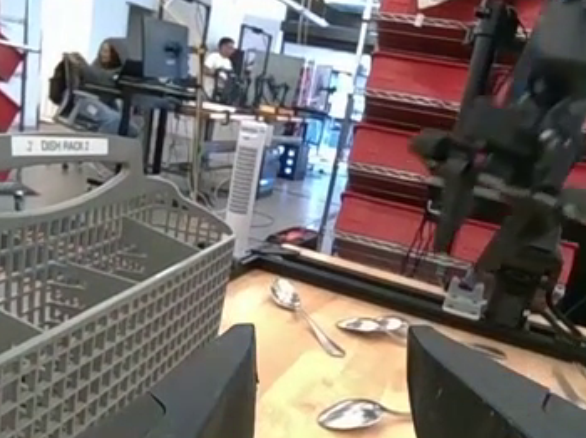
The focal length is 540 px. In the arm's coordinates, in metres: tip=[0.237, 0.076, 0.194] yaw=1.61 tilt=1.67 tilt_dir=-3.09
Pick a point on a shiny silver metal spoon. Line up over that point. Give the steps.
Shiny silver metal spoon: at (350, 415)
Spot straight below the gripper: below the image
Error right in the image ≈ 0.075 m
Error up in the image ≈ 0.330 m
Image right, in the arm's axes = (cos(yaw), sin(yaw)) = (cos(1.61), sin(1.61)) = (-0.039, 0.999)
Image up, in the arm's axes = (-sin(yaw), cos(yaw)) = (-0.999, -0.039)
Move = error right × image right + error up × image up = 0.075 × (-0.039, 0.999) + 0.330 × (-0.999, -0.039) = (-0.333, 0.062) m
New position = tip + move = (0.237, 0.076) + (-0.333, 0.062) = (-0.096, 0.138) m
Distance to move = √((-0.333)² + 0.062²) = 0.339 m
Lined up before moving (within 0.02 m)? 0.339 ≥ 0.02, so no
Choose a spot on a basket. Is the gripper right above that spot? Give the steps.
Basket: at (2, 321)
Spot straight below the gripper: below the image
Error right in the image ≈ -0.151 m
Error up in the image ≈ 0.163 m
Image right, in the arm's axes = (cos(yaw), sin(yaw)) = (cos(1.61), sin(1.61)) = (-0.039, 0.999)
Image up, in the arm's axes = (-sin(yaw), cos(yaw)) = (-0.999, -0.039)
Move = error right × image right + error up × image up = -0.151 × (-0.039, 0.999) + 0.163 × (-0.999, -0.039) = (-0.157, -0.157) m
New position = tip + move = (0.237, 0.076) + (-0.157, -0.157) = (0.080, -0.081) m
Distance to move = √((-0.157)² + (-0.157)²) = 0.222 m
Lined up (within 0.02 m)? 0.222 ≥ 0.02, so no
